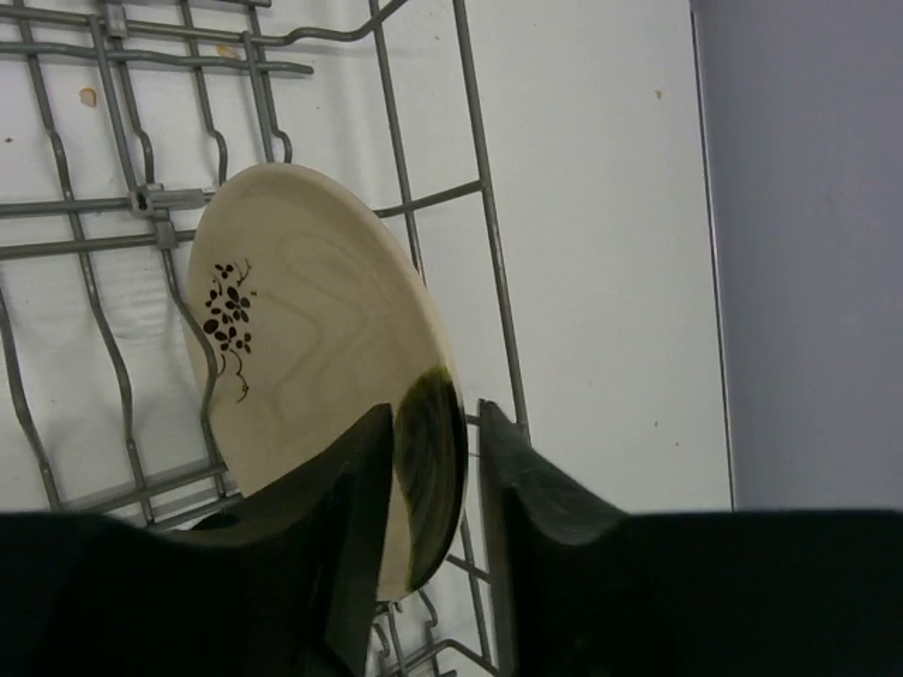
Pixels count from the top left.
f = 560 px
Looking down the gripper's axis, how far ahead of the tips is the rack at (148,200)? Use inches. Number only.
4.0
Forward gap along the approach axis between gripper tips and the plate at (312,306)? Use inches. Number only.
1.8
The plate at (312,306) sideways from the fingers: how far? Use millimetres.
left by 41
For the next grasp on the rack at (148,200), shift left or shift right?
left
